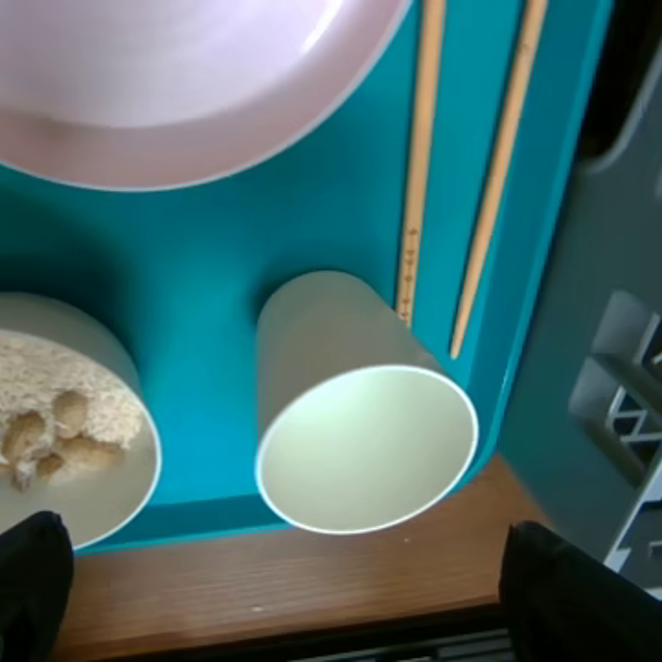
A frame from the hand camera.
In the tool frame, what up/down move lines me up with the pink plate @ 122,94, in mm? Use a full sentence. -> The gripper's vertical error to the pink plate @ 122,94, expressed in its own frame, is 56 mm up.
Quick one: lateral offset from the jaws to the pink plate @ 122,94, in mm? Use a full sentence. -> The side offset from the fingertips to the pink plate @ 122,94 works out to 55 mm to the left.
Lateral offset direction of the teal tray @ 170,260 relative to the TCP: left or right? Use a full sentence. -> To grasp the teal tray @ 170,260, the jaws have to slide left.
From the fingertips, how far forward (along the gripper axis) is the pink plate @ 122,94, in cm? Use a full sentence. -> Along the tool axis, the pink plate @ 122,94 sits beyond the tool tip by 14.4 cm.
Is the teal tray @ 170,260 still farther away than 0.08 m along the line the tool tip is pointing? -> yes
